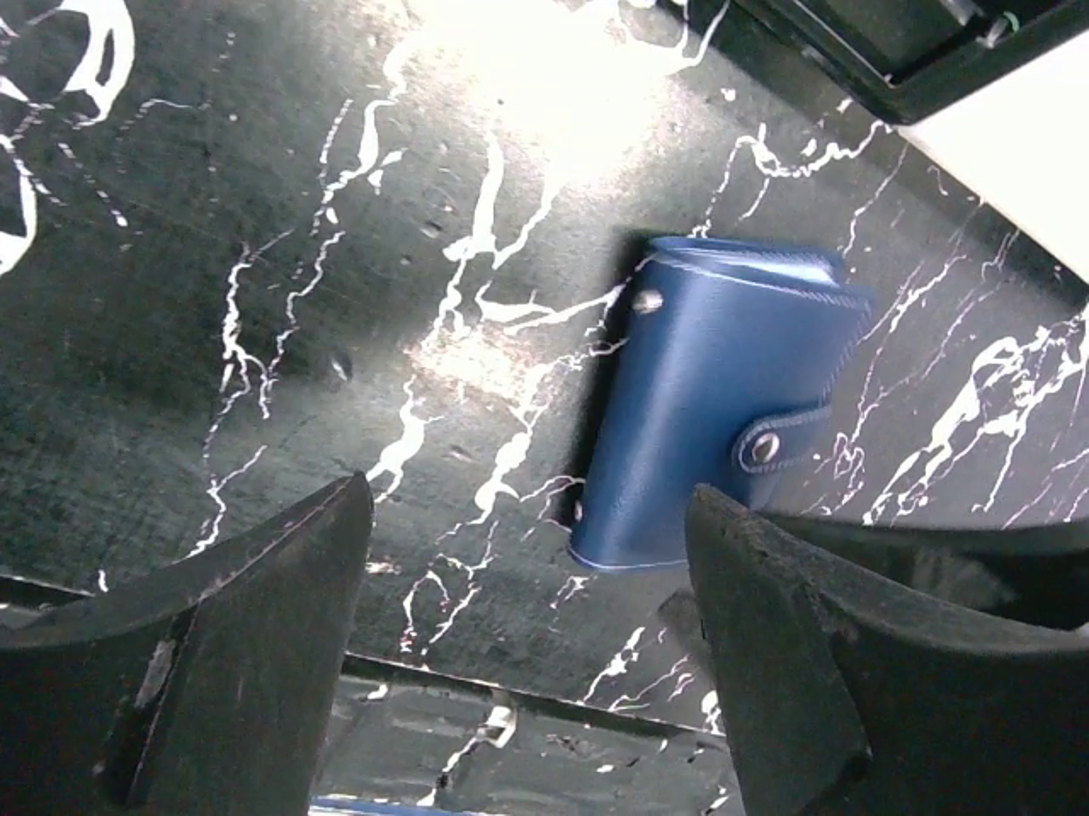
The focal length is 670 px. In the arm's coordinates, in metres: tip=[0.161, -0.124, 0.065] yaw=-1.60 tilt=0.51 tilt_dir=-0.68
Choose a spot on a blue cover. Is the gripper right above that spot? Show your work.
Blue cover: pixel (742, 352)
Spot straight below the gripper: (468, 399)
Error right in the picture ≈ 0.074 m
Error up in the picture ≈ 0.014 m
Picture right, in the arm's axes = (cos(yaw), sin(yaw)) = (cos(-1.60), sin(-1.60)) = (-0.029, -1.000)
Picture up, in the arm's axes = (-sin(yaw), cos(yaw)) = (1.000, -0.029)
Move = error right × picture right + error up × picture up = 0.074 × (-0.029, -1.000) + 0.014 × (1.000, -0.029) = (0.012, -0.074) m
New position = tip + move = (0.161, -0.124) + (0.012, -0.074) = (0.173, -0.198) m
Length of the move = √(0.012² + (-0.074)²) = 0.075 m
Lined up (within 0.02 m)? 0.075 ≥ 0.02, so no
